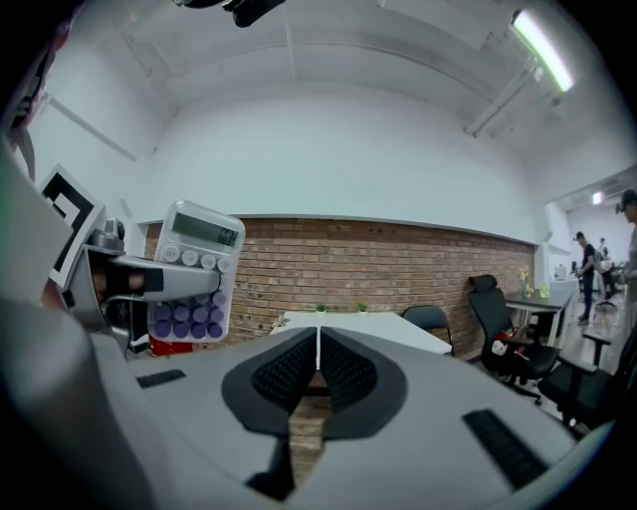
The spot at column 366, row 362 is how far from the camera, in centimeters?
6.2

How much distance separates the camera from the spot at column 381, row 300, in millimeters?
1039

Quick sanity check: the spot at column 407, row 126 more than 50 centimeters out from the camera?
Yes

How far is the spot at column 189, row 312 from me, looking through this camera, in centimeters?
12.4

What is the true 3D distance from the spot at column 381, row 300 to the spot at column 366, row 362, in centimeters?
111.2

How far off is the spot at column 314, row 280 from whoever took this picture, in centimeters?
105.4

